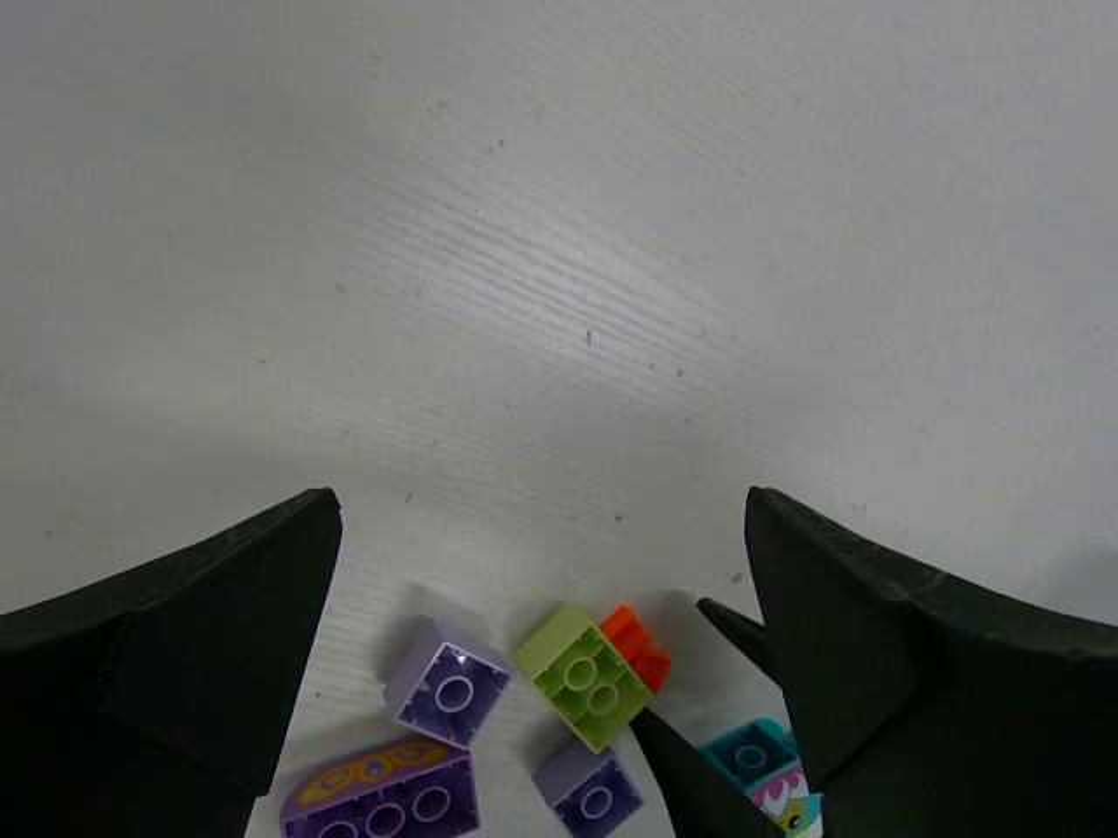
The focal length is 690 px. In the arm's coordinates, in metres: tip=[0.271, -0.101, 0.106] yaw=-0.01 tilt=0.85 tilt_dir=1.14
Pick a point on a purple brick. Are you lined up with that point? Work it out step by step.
Purple brick: pixel (448, 681)
Where the gripper would land if lowered vertically: (430, 443)
Offset right in the picture ≈ -0.001 m
Offset up in the picture ≈ -0.079 m
Picture right, in the arm's axes = (cos(yaw), sin(yaw)) = (cos(-0.01), sin(-0.01)) = (1.000, -0.010)
Picture up, in the arm's axes = (-sin(yaw), cos(yaw)) = (0.010, 1.000)
Move = offset right · picture right + offset up · picture up = -0.001 · (1.000, -0.010) + (-0.079) · (0.010, 1.000) = (-0.002, -0.079) m
New position = tip + move = (0.271, -0.101) + (-0.002, -0.079) = (0.269, -0.180) m
Length of the move = √((-0.002)² + (-0.079)²) = 0.079 m
Lined up (within 0.02 m)? 0.079 ≥ 0.02, so no
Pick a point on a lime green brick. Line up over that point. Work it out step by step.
Lime green brick: pixel (568, 659)
Where the gripper would land if lowered vertically: (430, 443)
Offset right in the picture ≈ 0.045 m
Offset up in the picture ≈ -0.082 m
Picture right, in the arm's axes = (cos(yaw), sin(yaw)) = (cos(-0.01), sin(-0.01)) = (1.000, -0.010)
Picture up, in the arm's axes = (-sin(yaw), cos(yaw)) = (0.010, 1.000)
Move = offset right · picture right + offset up · picture up = 0.045 · (1.000, -0.010) + (-0.082) · (0.010, 1.000) = (0.044, -0.082) m
New position = tip + move = (0.271, -0.101) + (0.044, -0.082) = (0.315, -0.183) m
Length of the move = √(0.044² + (-0.082)²) = 0.093 m
Lined up to begin with (within 0.02 m)? 0.093 ≥ 0.02, so no
